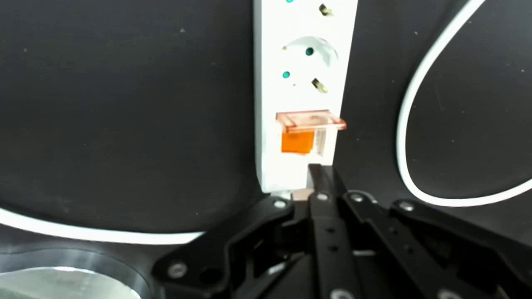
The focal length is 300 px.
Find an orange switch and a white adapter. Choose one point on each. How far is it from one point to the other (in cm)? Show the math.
Orange switch: at (298, 141), depth: about 18.7 cm
White adapter: at (314, 72), depth: about 17.7 cm
Gap in the image plane: about 4.1 cm
Depth gap = 18.7 - 17.7 = 1.0 cm
Total distance = sqrt(gap in the image plane^2 + depth gap^2) = sqrt(4.1^2 + 1.0^2) = 4.2 cm
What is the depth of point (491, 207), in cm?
31.9
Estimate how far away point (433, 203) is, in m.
0.29
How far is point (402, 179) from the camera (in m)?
0.28
